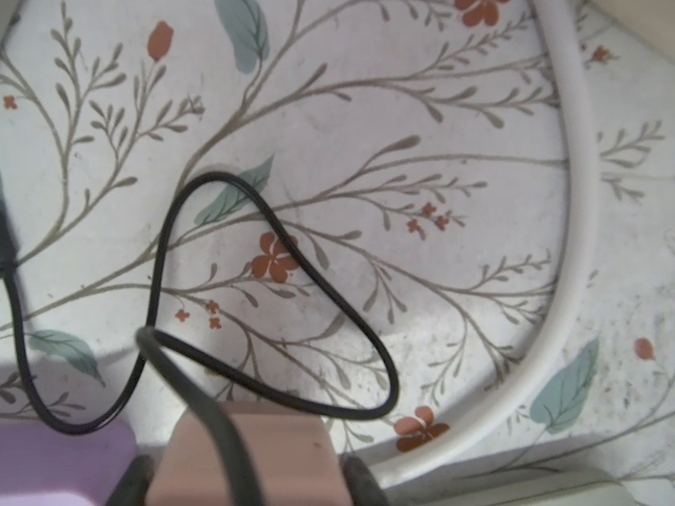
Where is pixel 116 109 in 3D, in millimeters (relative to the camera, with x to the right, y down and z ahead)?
(-65, -40, 109)

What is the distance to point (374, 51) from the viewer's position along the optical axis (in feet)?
0.407

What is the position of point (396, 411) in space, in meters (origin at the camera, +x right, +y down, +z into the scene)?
(0.018, 0.050, 0.146)

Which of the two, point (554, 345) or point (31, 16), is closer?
point (31, 16)

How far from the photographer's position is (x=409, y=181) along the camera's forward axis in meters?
0.133

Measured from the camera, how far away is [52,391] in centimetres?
11.8

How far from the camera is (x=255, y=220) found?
0.124 meters

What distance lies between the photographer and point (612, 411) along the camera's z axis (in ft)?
0.535

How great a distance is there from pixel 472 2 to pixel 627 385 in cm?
12.8

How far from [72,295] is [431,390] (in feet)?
0.400

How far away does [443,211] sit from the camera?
0.137m

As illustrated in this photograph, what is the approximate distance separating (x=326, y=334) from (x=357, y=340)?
0.010 m

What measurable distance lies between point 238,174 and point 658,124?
0.128m

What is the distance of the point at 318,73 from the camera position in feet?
0.398

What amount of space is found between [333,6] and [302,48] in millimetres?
14

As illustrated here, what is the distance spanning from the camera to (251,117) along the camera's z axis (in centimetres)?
11.9

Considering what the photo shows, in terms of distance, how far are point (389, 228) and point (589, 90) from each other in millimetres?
69

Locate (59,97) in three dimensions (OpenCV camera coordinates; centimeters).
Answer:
(-8.1, -4.3, 10.5)

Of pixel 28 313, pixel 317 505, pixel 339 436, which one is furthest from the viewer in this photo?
pixel 339 436

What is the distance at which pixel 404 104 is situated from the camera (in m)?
0.129

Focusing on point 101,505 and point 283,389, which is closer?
point 101,505

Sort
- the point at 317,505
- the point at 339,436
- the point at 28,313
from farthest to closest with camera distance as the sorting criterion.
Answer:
the point at 339,436, the point at 28,313, the point at 317,505

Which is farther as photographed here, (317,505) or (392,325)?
(392,325)
